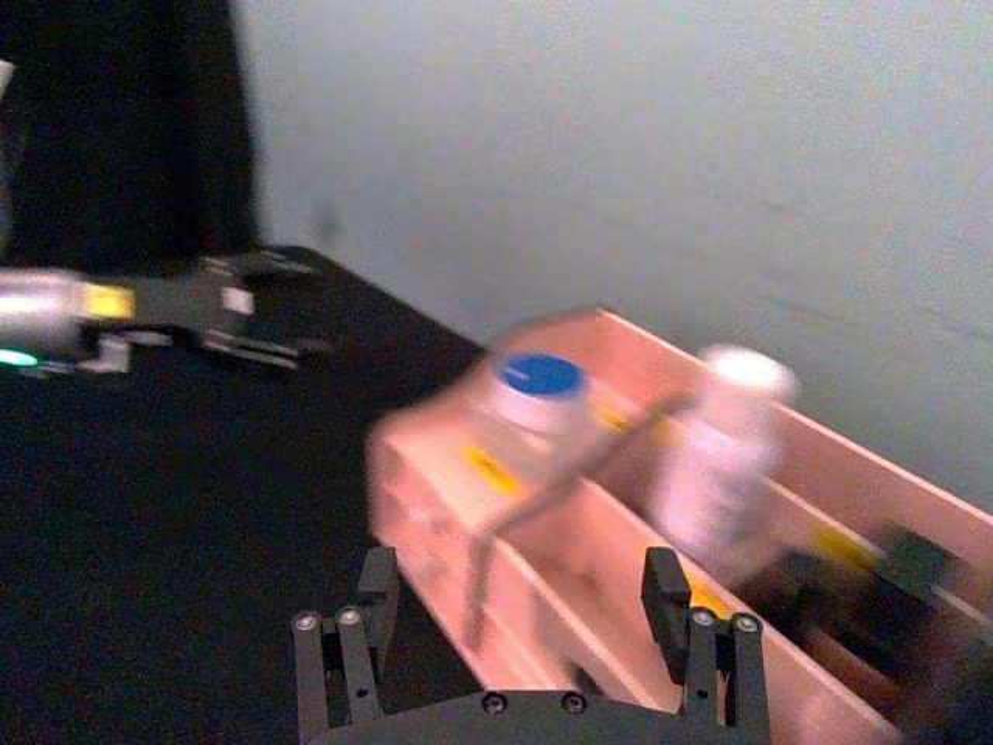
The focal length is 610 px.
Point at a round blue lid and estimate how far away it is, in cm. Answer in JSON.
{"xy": [550, 376], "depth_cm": 33.8}
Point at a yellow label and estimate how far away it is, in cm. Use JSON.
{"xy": [109, 301], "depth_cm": 38.3}
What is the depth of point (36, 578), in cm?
36.8
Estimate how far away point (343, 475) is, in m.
0.472
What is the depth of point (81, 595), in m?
0.361
